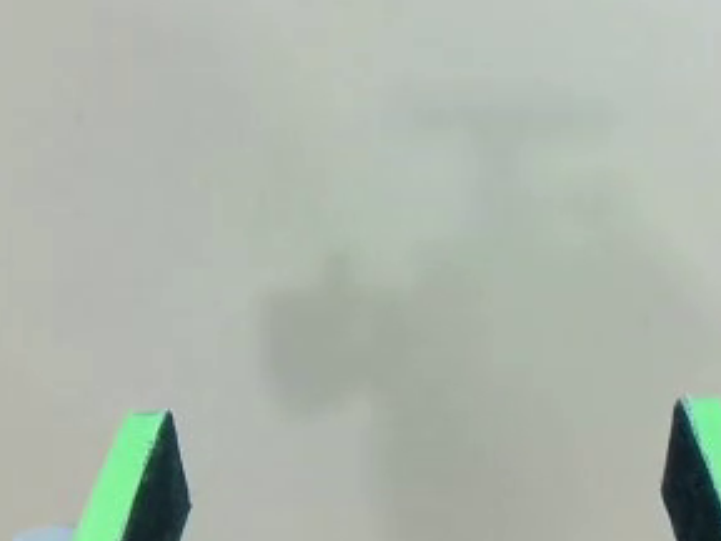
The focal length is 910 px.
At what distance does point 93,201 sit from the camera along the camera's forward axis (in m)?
0.36

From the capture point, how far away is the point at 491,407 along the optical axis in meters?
0.36

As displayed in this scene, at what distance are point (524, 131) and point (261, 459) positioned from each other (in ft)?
0.55

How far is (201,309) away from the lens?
0.36m

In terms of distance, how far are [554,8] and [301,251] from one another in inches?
5.69

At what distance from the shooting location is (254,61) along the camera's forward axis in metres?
0.36

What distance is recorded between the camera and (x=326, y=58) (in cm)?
35.8

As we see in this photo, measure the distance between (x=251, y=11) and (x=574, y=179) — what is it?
0.15 metres

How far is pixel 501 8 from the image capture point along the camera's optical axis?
1.182 ft

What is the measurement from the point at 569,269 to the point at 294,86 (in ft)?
0.44

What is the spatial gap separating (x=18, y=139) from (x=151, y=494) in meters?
0.27

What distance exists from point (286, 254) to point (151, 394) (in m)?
0.08

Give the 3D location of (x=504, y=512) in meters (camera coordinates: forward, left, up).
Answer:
(0.362, -0.058, -0.100)

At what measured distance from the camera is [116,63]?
0.36 metres

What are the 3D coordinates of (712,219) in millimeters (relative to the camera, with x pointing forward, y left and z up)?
(364, -148, 20)

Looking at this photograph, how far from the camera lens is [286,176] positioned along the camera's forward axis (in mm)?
359

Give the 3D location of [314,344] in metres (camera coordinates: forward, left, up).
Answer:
(0.359, 0.018, -0.029)

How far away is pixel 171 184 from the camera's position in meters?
0.36
